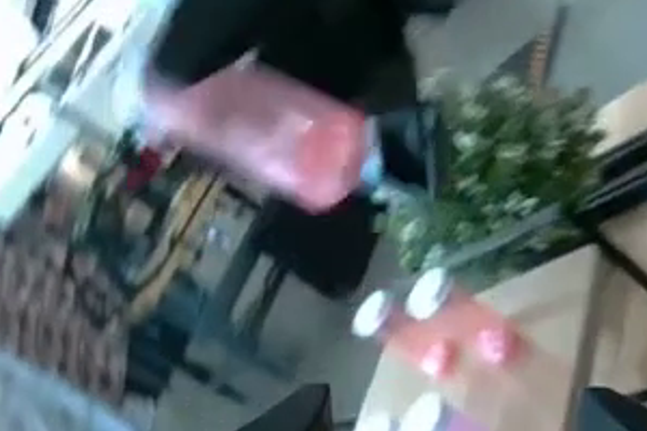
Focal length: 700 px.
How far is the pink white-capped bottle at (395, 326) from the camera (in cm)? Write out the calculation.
True span: about 6.9 cm
Edges: (360, 307), (456, 360)
Span in pixels = sqrt((456 - 360)^2 + (360 - 307)^2) = 110 px
Depth = focal length * true span / span in pixels = 700 * 6.9 / 110 = 43.9 cm
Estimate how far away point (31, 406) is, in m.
3.586
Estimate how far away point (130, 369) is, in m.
3.842
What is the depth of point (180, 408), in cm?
397.0
